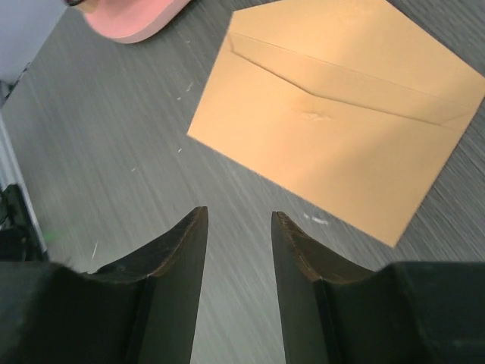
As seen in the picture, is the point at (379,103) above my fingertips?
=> yes
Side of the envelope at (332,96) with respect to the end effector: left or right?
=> right
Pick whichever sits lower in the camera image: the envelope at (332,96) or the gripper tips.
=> the gripper tips
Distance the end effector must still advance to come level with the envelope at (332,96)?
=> roughly 127 millimetres
